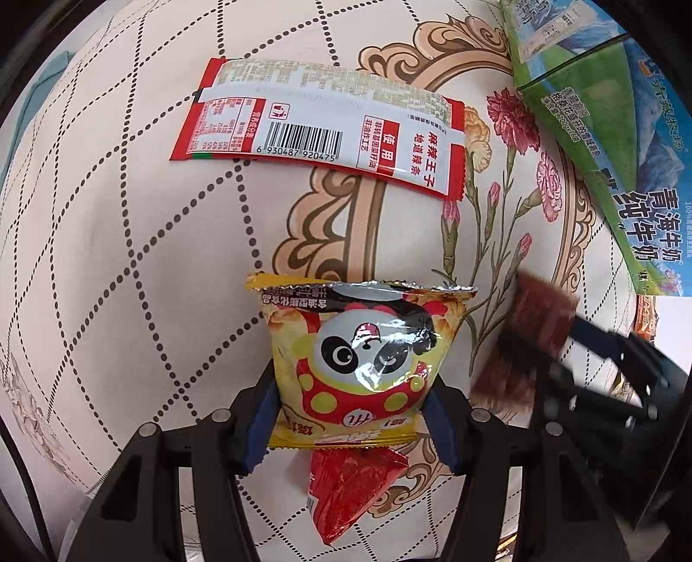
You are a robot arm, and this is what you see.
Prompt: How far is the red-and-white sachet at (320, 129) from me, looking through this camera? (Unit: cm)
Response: The camera sees the red-and-white sachet at (320, 129) at a depth of 10.4cm.

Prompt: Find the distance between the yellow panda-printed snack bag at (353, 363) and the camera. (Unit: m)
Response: The distance from the camera to the yellow panda-printed snack bag at (353, 363) is 0.085m.

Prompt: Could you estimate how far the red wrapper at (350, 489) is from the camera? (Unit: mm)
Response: The z-distance from the camera to the red wrapper at (350, 489) is 108mm.

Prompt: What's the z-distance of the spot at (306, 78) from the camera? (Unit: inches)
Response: The range from the camera to the spot at (306, 78) is 3.8in.

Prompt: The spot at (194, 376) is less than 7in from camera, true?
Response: yes

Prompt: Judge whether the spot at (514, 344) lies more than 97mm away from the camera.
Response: yes

